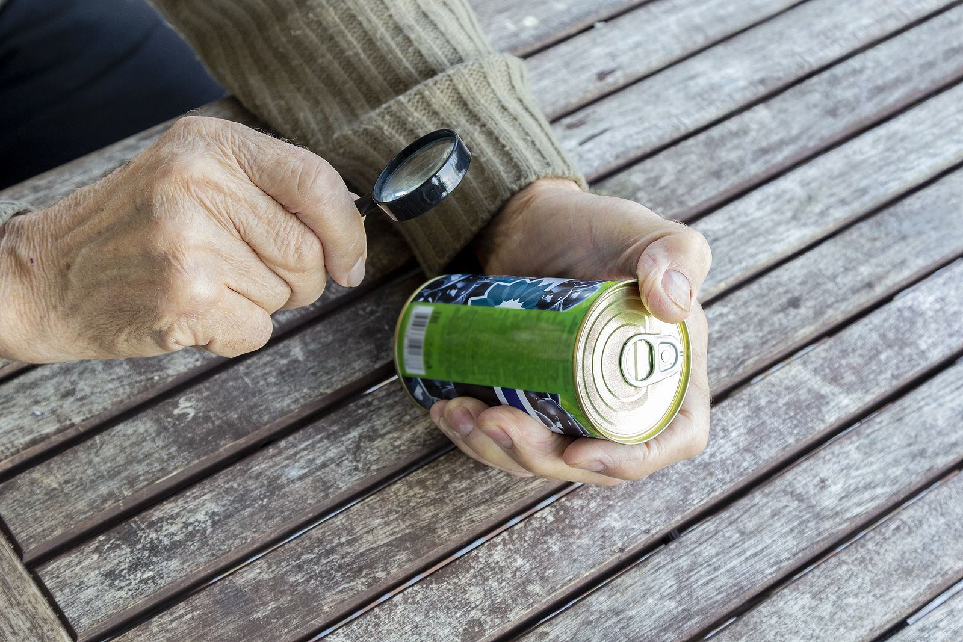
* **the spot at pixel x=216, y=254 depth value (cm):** 47
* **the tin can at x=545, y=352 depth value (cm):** 46
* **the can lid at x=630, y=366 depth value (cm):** 48
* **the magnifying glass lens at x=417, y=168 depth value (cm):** 49
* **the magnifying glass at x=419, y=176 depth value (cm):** 48
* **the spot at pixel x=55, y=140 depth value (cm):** 68
